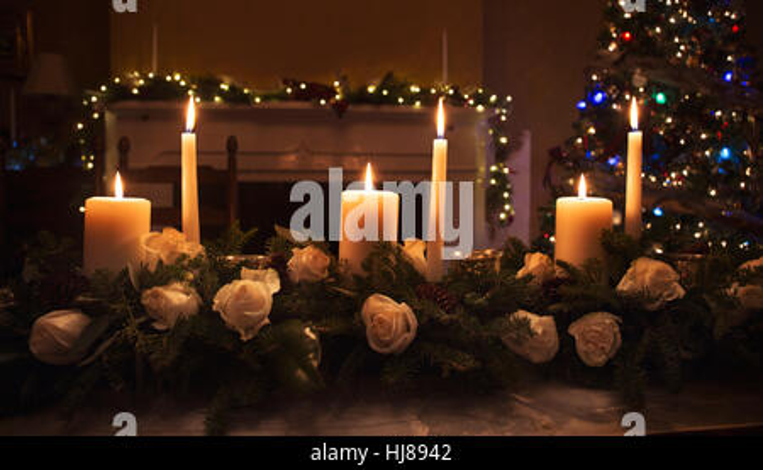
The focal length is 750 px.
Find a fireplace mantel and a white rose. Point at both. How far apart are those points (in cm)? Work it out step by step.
Fireplace mantel: at (309, 143), depth ~ 282.6 cm
White rose: at (651, 282), depth ~ 92.7 cm
Gap in the image plane ~ 72.7 cm
Depth gap = 282.6 - 92.7 = 189.9 cm
Total distance = sqrt(gap in the image plane**2 + depth gap**2) = sqrt(72.7**2 + 189.9**2) = 203.3 cm
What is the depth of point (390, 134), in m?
2.846
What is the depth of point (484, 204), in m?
2.916
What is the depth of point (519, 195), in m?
3.267
